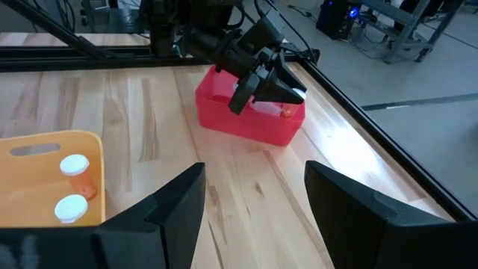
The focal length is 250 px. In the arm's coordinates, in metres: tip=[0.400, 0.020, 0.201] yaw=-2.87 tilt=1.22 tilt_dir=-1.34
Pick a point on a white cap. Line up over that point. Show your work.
White cap: at (72, 205)
Spot straight below the gripper: below the picture
Error right in the picture: about -0.158 m
Error up in the picture: about 0.060 m
Picture right, in the arm's axes = (cos(yaw), sin(yaw)) = (cos(-2.87), sin(-2.87)) = (-0.963, -0.268)
Picture up, in the arm's axes = (-sin(yaw), cos(yaw)) = (0.268, -0.963)
Move = error right * picture right + error up * picture up = -0.158 * (-0.963, -0.268) + 0.060 * (0.268, -0.963) = (0.168, -0.015) m
Goal = tip + move = (0.400, 0.020) + (0.168, -0.015) = (0.568, 0.005) m
Distance to move = sqrt(0.168^2 + (-0.015)^2) = 0.169 m
Lined up before moving (within 0.02 m)? 0.169 >= 0.02, so no
